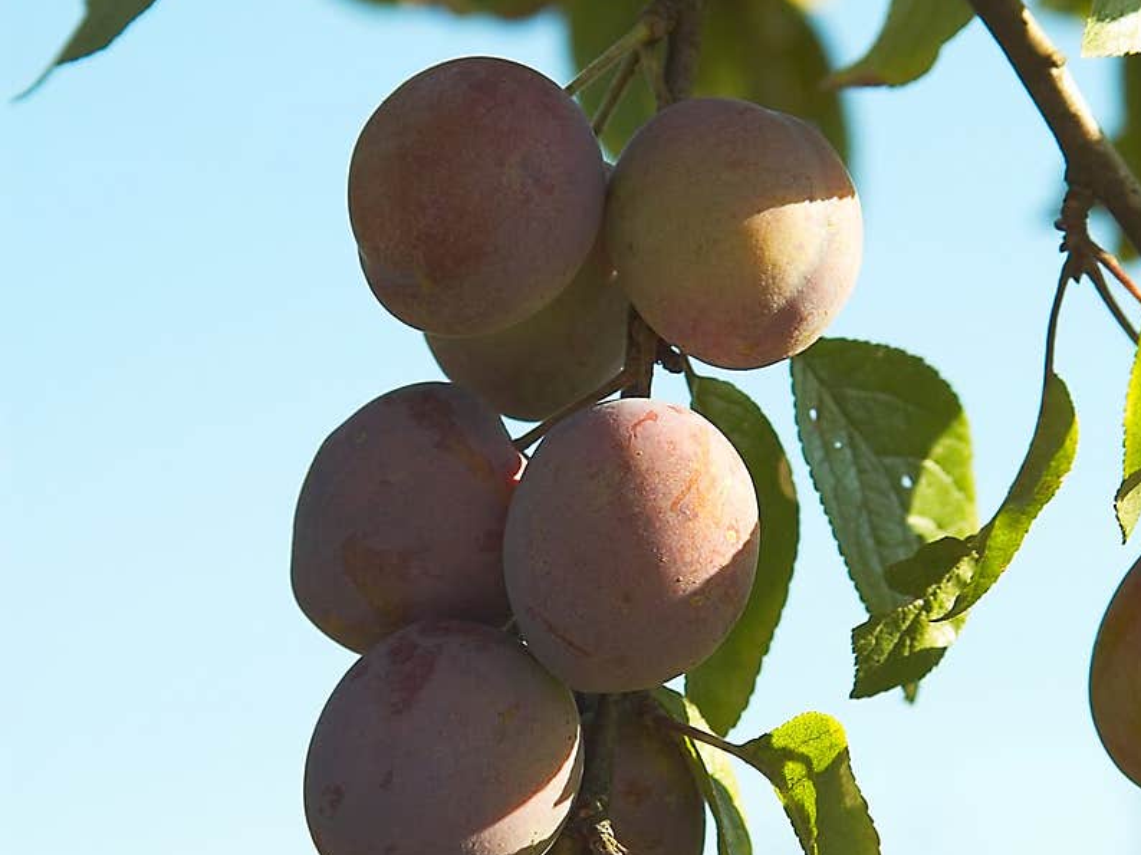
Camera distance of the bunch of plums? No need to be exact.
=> Relative to the camera, the bunch of plums sits at a depth of 0.35 m.
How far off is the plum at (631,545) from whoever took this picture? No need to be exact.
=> The plum at (631,545) has a depth from the camera of 0.35 m.
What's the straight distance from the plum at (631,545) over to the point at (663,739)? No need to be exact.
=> The 3D distance between the plum at (631,545) and the point at (663,739) comes to 0.05 m.
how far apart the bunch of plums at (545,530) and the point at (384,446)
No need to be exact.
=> The distance of the bunch of plums at (545,530) from the point at (384,446) is about 0.03 m.
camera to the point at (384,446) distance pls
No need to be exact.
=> The camera sees the point at (384,446) at a depth of 0.37 m.
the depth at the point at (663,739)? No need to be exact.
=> Along the camera's viewing axis, the point at (663,739) is 0.39 m out.
